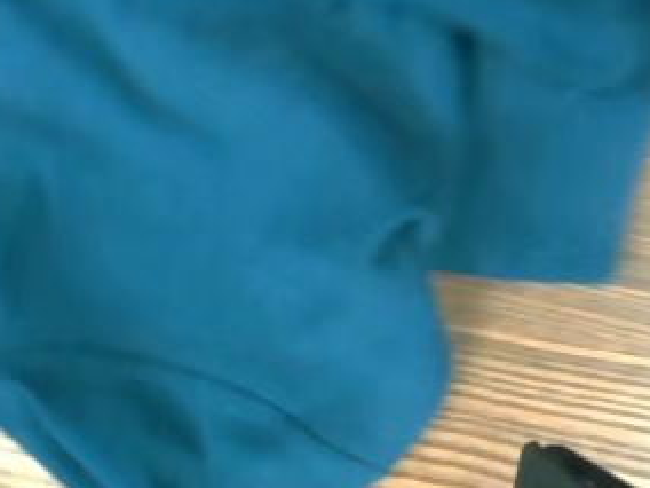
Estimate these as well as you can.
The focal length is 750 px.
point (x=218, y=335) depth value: 331 millimeters
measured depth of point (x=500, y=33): 289 millimeters
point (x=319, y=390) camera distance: 329 millimeters
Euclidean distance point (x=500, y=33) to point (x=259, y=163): 107 millimeters
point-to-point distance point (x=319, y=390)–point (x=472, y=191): 107 millimeters
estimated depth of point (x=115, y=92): 317 millimeters
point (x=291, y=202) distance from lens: 310 millimeters
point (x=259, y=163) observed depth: 310 millimeters
